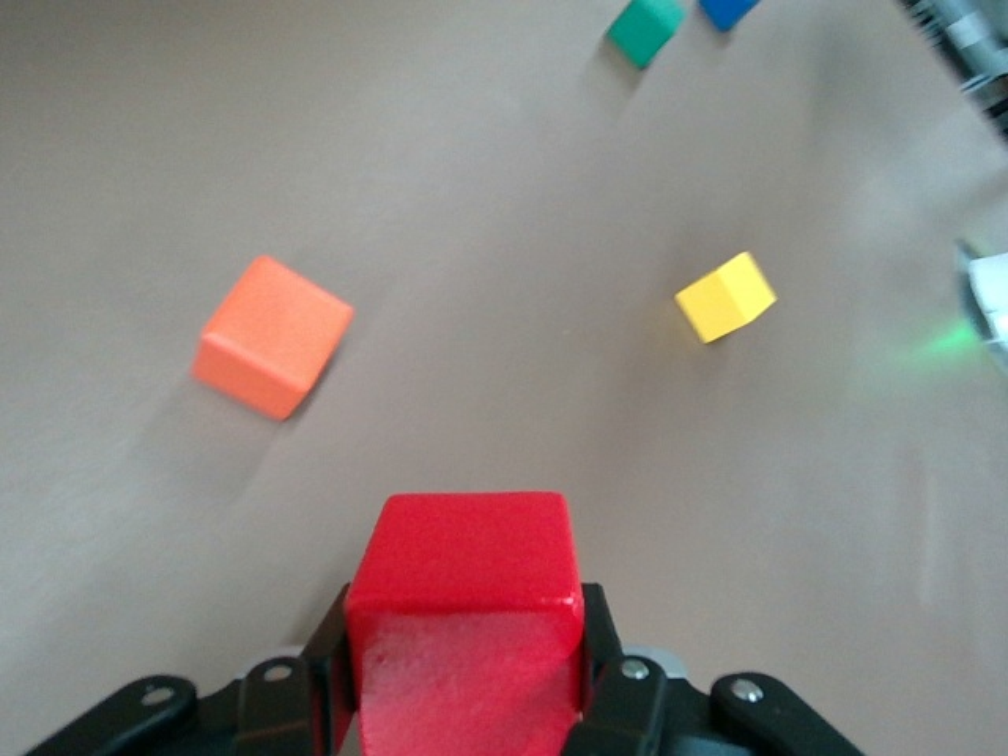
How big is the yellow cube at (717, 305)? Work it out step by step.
Actual size ≈ 6.9 cm
Edges: (691, 322), (763, 276)
Size in pixels = √((763 - 691)² + (322 - 276)²) = 85 px
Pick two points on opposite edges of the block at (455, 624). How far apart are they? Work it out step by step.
Actual size ≈ 4.9 cm
Edges: (347, 624), (583, 624)
Size in pixels = 583 - 347 = 236 px
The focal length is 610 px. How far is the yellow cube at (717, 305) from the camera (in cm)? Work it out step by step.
Distance from the camera = focal length × actual size / size in pixels = 610 × 6.9 / 85 = 49.5 cm
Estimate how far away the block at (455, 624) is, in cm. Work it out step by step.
Distance from the camera = focal length × actual size / size in pixels = 610 × 4.9 / 236 = 12.7 cm
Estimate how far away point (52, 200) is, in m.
0.289
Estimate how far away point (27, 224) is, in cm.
28.0
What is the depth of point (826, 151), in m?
0.804
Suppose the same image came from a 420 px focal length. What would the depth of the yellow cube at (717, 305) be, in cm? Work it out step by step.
Distance from the camera = focal length × actual size / size in pixels = 420 × 6.9 / 85 = 34.1 cm
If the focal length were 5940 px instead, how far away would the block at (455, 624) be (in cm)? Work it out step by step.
Distance from the camera = focal length × actual size / size in pixels = 5940 × 4.9 / 236 = 123.3 cm
